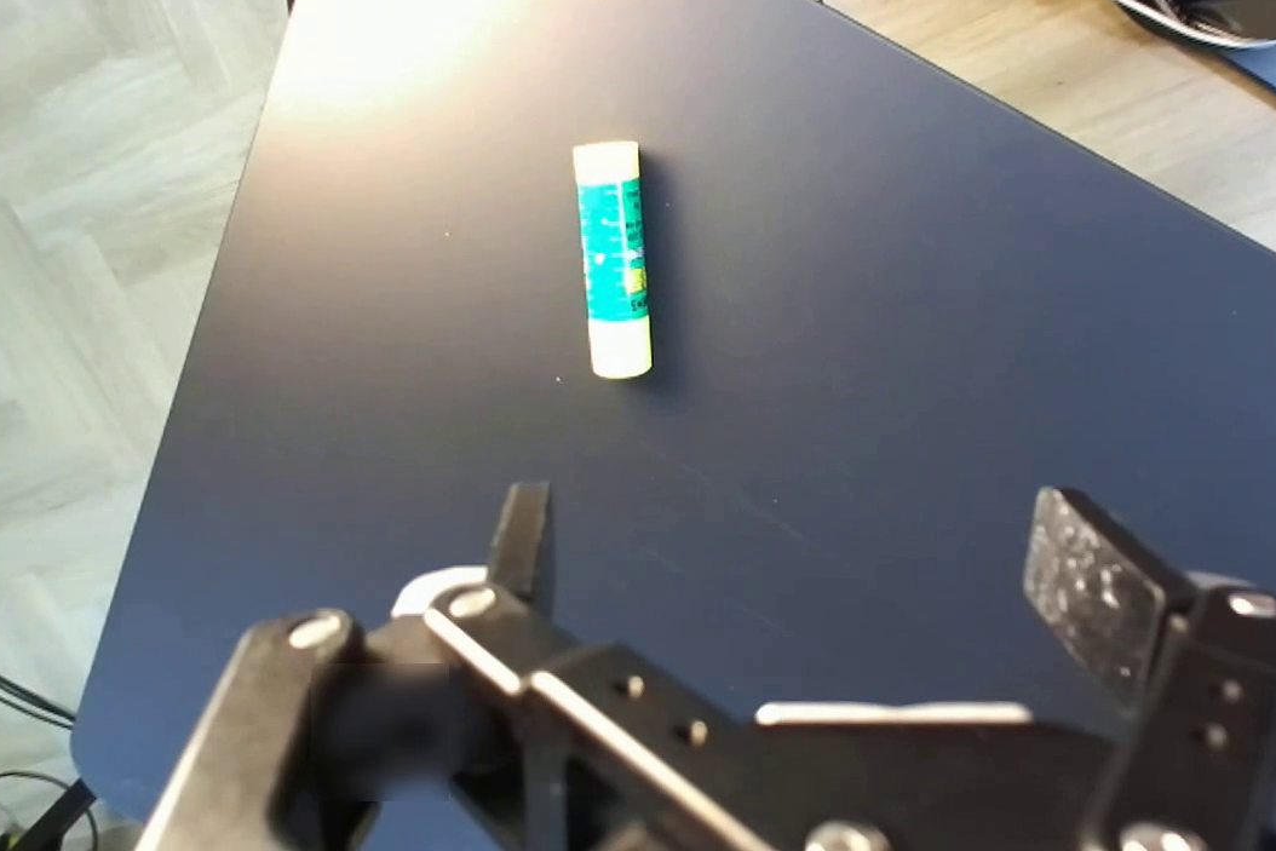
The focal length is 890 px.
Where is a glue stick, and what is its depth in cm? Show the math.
Position in the image: (603, 159)
Edges: (605, 143), (619, 377)
Size in pixels = √((619 - 605)² + (377 - 143)²) = 234 px
Real size ≈ 11.7 cm
Distance = focal length · real size / size in pixels = 890 · 11.7 / 234 = 44.5 cm
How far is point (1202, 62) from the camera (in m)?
1.097
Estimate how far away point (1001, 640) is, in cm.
51.8
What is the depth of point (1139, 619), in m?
0.128
